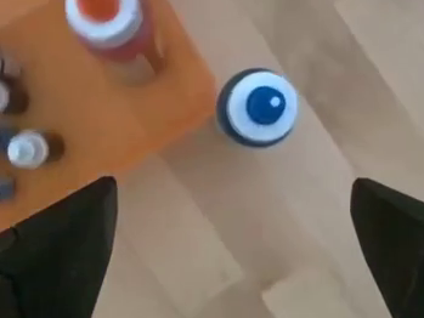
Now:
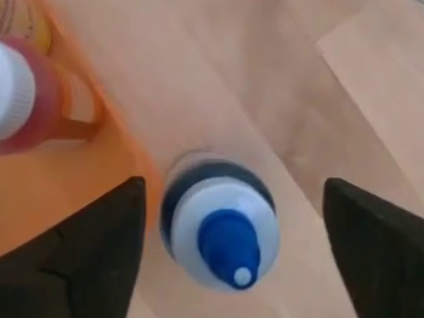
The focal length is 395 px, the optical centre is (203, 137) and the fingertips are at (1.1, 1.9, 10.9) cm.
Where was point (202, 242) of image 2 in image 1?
[248, 104]
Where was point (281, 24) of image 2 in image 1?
out of view
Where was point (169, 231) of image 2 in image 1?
[225, 106]
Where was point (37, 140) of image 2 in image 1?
[133, 55]
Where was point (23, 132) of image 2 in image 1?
[128, 45]
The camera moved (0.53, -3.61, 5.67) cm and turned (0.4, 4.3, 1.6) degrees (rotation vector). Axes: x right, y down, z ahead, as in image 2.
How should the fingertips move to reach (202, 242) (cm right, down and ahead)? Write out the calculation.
Match in image 1: (248, 104)
Lens distortion: small
Without the rotation = (248, 104) rotated by (-0.4, -4.3, -1.6) degrees = (217, 106)
Shift in y = 106 - 242 = -136 px
Pixels from centre = 106 - 137 = -31 px
Depth = (focal length * move down - pixels from centre * move ahead) / shift = (395 * (-3.61) - (-31) * 5.67) / (-136) = (-1425.95 - (-175.77)) / (-136) = -1250.18 / (-136) = 9.2 cm
Right of the camera = (x - centre x) * depth / focal length = (202 - 203) * 9.2 / 395 = 0.0 cm
Down from the camera = (y - centre y) * depth / focal length = (242 - 137) * 9.2 / 395 = 2.4 cm
Offset = (right, down, depth) - fingertips = (0.0, 2.4, 9.2) - (1.1, 1.9, 10.9) = (-1.1, 0.5, -1.7) cm
Between the fingers? yes
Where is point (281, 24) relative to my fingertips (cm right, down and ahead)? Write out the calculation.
Match in image 1: out of view, so can't triangulate
Depth: about 19.4 cm
Right of the camera = (x - centre x) * depth / focal length = (281 - 203) * 19.4 / 395 = 3.8 cm
Down from the camera = (y - centre y) * depth / focal length = (24 - 137) * 19.4 / 395 = -5.5 cm
Offset = (right, down, depth) - fingertips = (3.8, -5.5, 19.4) - (1.1, 1.9, 10.9) = (2.7, -7.4, 8.5) cm
Between the fingers? no
